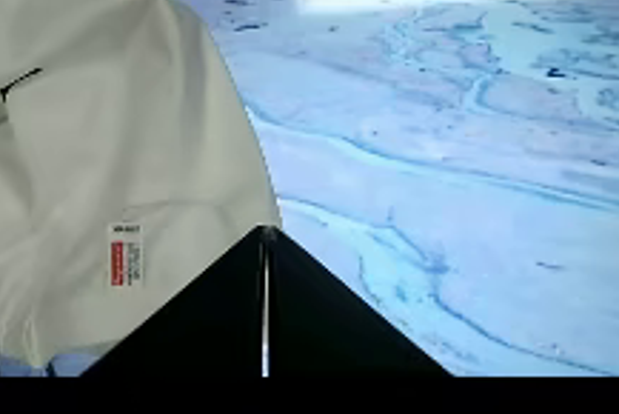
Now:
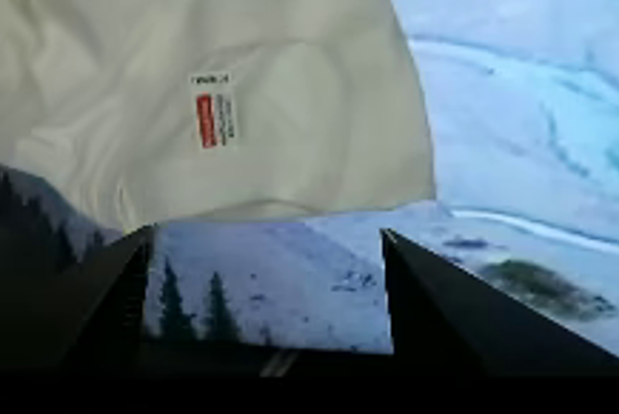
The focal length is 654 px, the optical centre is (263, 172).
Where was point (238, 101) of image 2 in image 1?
[145, 248]
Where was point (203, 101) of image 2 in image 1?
[117, 246]
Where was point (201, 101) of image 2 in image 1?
[115, 246]
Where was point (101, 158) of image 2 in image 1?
[13, 290]
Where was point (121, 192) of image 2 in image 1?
[28, 321]
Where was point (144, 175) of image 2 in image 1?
[52, 307]
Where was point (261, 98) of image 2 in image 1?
[163, 251]
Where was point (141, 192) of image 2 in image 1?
[47, 322]
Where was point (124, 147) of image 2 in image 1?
[37, 281]
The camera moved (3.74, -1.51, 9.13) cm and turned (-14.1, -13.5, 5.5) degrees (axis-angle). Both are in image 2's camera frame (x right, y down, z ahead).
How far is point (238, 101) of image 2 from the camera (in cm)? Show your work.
Same point in image 1: (145, 248)
Lens distortion: small
With the camera's turn undone = (145, 248) rotated by (14.1, 13.5, -5.5) degrees = (301, 89)
Shift in x = 301 − 238 = 63 px
Pixels from centre = 301 − 263 = 38 px
Depth = (focal length × move right − pixels from centre × move ahead) ÷ shift = (654 × 3.74 − 38 × 9.13) ÷ 63 = (2445.96 − 346.94) ÷ 63 = 2099.02 ÷ 63 = 33.3 cm
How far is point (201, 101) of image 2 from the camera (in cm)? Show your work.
Same point in image 1: (115, 246)
Lens distortion: small
With the camera's turn undone = (115, 246) rotated by (14.1, 13.5, -5.5) degrees = (272, 90)
Shift in x = 272 − 201 = 71 px
Pixels from centre = 272 − 263 = 9 px
Depth = (focal length × move right − pixels from centre × move ahead) ÷ shift = (654 × 3.74 − 9 × 9.13) ÷ 71 = (2445.96 − 82.17) ÷ 71 = 2363.79 ÷ 71 = 33.3 cm
